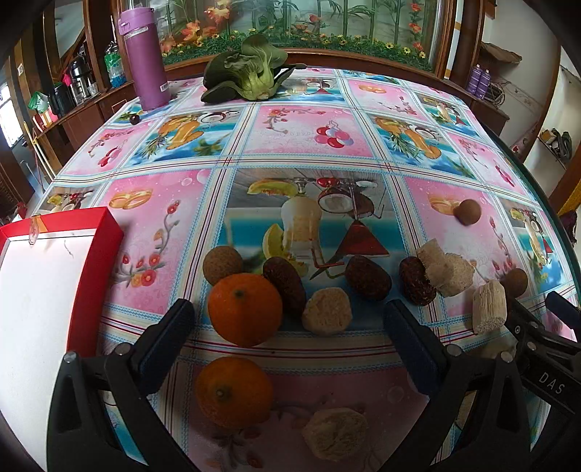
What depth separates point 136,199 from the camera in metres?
0.163

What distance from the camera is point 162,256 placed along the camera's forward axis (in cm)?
13.1

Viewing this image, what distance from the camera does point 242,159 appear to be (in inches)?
7.38

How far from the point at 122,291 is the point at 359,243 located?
0.521 ft

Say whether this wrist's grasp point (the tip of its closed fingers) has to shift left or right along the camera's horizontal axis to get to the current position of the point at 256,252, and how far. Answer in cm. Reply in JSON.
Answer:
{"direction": "left", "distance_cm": 1.9}

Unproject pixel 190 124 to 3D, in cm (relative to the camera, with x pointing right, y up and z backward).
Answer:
(-12.7, 14.9, -24.1)

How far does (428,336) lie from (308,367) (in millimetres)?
57

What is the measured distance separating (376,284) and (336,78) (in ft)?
1.316

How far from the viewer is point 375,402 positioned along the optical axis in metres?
0.082

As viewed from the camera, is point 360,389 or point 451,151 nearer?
point 360,389

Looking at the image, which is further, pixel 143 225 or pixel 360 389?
pixel 143 225

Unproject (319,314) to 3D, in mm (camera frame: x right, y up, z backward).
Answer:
(14, -34, -98)

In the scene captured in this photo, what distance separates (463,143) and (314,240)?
1.037 feet

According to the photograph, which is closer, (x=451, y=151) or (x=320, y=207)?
(x=320, y=207)

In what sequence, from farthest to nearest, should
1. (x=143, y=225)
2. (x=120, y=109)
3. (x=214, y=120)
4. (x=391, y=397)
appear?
(x=120, y=109), (x=214, y=120), (x=143, y=225), (x=391, y=397)

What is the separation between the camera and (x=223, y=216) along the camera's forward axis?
14.9 centimetres

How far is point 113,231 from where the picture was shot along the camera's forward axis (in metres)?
0.126

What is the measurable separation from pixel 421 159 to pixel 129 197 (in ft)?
0.962

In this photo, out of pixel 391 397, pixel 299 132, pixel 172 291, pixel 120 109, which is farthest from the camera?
pixel 120 109

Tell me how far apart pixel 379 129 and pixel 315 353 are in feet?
0.824

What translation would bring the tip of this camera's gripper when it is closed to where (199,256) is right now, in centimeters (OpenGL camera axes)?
(-5.4, 2.4, -0.1)

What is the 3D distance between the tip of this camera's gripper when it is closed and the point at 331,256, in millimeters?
36

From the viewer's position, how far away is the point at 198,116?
0.256 m

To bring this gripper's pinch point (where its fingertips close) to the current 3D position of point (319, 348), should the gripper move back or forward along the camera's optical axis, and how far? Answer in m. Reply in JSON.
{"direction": "back", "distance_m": 0.030}

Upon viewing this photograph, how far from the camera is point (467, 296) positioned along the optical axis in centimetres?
11.3

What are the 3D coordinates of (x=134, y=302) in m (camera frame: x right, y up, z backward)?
(-0.095, -0.039, -0.111)

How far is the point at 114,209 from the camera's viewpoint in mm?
157
